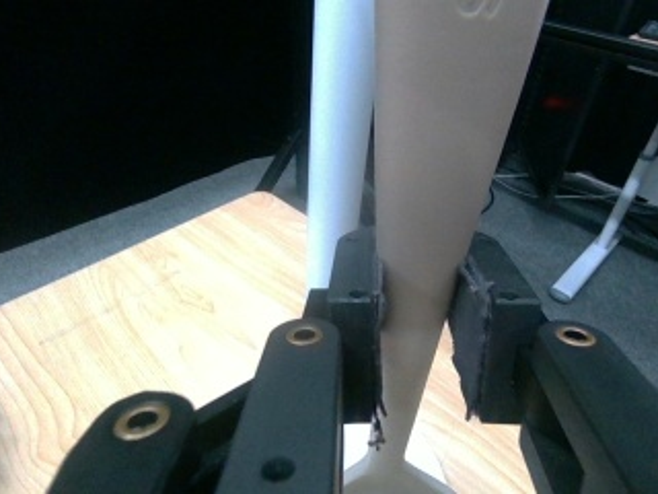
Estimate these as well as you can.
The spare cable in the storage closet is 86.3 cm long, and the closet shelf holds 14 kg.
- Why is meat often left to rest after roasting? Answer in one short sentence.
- Resting helps the meat keep its juices when it is sliced.
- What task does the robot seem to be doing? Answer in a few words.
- Gripping a beige, tapered object
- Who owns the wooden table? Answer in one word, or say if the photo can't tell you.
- Unknown
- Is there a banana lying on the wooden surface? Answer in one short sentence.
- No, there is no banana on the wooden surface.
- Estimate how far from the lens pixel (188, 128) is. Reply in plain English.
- The distance from the camera to pixel (188, 128) is 5.0ft.
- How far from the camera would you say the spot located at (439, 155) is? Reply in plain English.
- In camera coordinates, the spot located at (439, 155) has a depth of 0.2ft.
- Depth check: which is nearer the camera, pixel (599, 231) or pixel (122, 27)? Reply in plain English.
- Between pixel (599, 231) and pixel (122, 27), the one that comes first in depth is pixel (122, 27).
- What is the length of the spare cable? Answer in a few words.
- 86.3 cm
